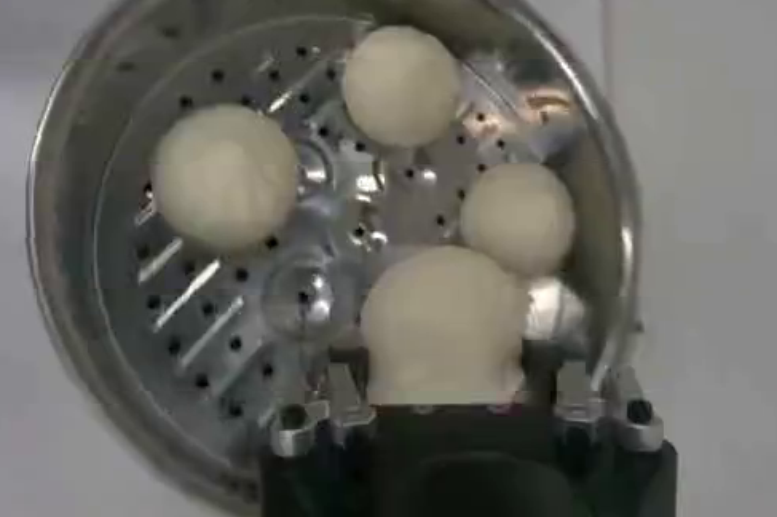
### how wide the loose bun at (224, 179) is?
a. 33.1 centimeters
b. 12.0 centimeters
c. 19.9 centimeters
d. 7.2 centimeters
d. 7.2 centimeters

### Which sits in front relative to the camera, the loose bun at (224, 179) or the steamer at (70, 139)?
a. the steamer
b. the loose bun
a. the steamer

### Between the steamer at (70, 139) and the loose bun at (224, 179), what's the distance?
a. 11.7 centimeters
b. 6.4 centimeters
b. 6.4 centimeters

